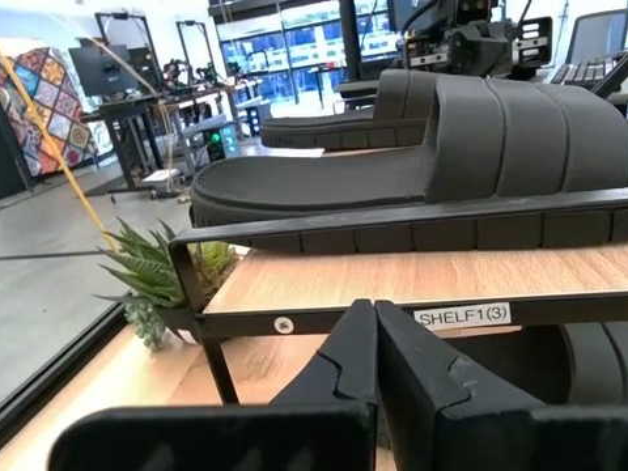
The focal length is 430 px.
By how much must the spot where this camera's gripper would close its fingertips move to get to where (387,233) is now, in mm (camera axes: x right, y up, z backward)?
(16, 21, -69)

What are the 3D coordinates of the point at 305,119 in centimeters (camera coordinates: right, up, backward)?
(-0.8, 11.7, -43.2)

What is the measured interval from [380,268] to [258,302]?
51 mm

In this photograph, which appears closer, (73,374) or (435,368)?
(435,368)

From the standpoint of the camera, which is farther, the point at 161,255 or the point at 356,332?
the point at 161,255

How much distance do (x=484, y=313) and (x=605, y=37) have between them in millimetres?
4147

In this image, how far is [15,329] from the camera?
7.437 ft

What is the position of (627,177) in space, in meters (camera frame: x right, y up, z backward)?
(0.120, 0.022, -0.155)

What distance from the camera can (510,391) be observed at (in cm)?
6.0

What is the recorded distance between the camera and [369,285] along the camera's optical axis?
0.166 meters

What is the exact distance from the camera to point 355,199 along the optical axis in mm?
186

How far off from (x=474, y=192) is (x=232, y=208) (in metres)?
0.109

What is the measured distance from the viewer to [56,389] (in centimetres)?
39.0

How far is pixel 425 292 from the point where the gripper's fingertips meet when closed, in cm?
5.5

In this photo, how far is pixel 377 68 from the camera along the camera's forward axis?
1234 millimetres

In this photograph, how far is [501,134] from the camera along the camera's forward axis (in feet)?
0.544

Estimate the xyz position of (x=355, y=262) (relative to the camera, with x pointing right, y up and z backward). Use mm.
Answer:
(18, -12, -182)

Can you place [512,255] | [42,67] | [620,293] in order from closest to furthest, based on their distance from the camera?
[620,293]
[512,255]
[42,67]

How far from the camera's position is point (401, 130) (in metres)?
0.371

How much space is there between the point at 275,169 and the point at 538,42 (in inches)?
18.10

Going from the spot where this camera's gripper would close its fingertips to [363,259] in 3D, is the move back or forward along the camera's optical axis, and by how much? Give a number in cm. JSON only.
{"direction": "forward", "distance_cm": 7.4}

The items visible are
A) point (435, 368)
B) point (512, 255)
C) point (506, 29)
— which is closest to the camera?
point (435, 368)

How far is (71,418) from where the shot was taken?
14.00 inches

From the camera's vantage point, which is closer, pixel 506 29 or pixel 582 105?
pixel 582 105

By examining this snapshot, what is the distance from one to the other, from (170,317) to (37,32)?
5608 millimetres

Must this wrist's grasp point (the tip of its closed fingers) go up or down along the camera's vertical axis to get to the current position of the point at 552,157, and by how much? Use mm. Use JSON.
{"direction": "up", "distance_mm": 51}
